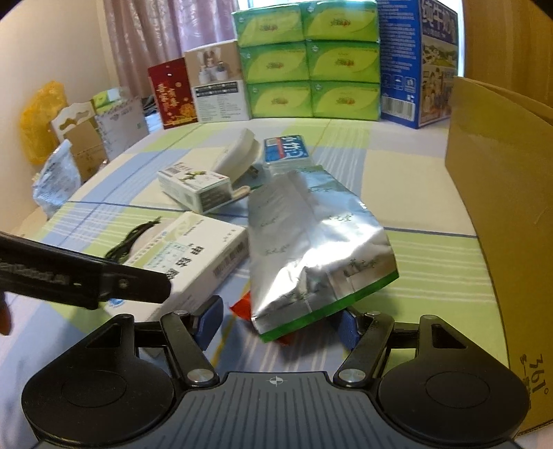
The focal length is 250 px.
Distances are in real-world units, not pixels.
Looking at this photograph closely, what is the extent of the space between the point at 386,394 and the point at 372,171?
286mm

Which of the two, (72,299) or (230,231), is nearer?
(72,299)

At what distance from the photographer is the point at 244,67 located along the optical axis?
426 mm

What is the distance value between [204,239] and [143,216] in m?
0.137

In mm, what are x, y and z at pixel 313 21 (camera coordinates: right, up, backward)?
(66, 376, -328)

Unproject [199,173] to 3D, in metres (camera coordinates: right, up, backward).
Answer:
(-0.081, 0.069, -0.262)

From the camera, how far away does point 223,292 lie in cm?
18.6

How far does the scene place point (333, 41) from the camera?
0.347m

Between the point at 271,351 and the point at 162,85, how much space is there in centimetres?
58.7

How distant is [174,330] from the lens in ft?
0.261

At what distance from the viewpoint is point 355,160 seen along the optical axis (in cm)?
31.7

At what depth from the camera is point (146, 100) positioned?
119.8 centimetres

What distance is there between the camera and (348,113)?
439mm

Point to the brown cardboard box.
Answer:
(501, 207)

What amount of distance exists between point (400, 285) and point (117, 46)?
81.75 inches

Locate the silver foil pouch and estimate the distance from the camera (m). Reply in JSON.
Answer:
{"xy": [311, 249], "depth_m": 0.135}

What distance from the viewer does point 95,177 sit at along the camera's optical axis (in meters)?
0.412

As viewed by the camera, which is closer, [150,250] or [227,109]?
[150,250]

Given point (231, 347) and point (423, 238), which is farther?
point (423, 238)
